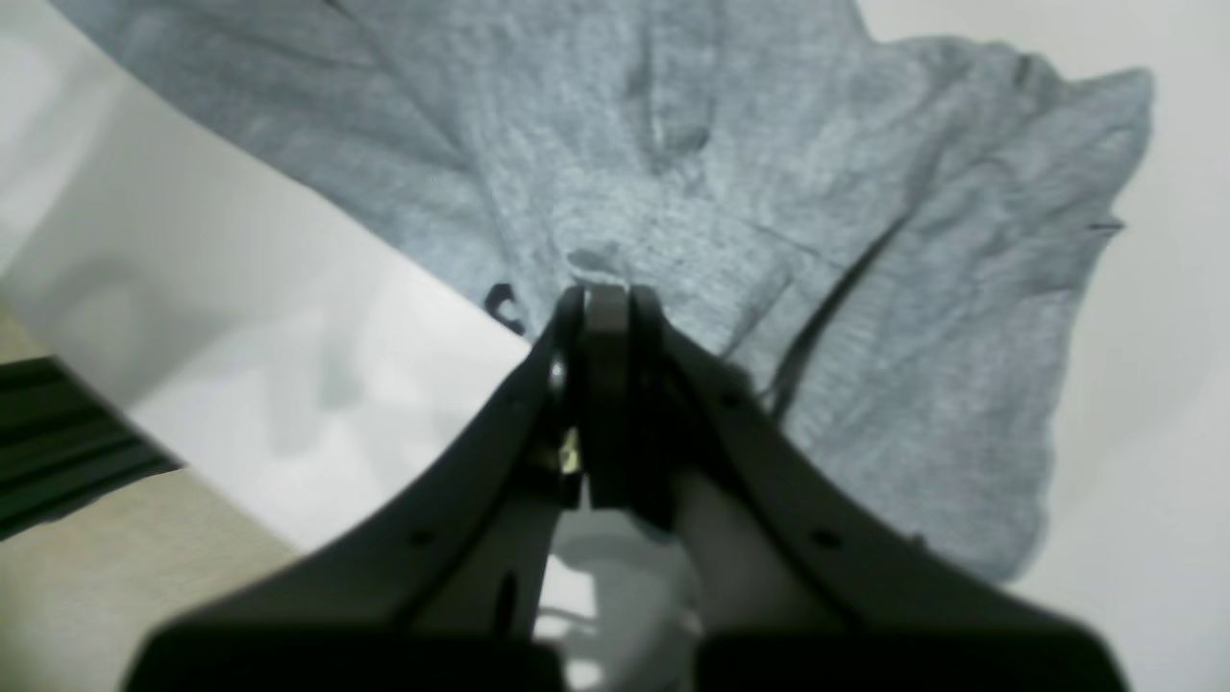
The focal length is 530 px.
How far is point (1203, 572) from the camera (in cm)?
22.2
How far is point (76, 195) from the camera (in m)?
0.214
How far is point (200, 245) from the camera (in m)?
0.215
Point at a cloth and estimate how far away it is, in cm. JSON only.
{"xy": [848, 188], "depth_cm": 20.4}
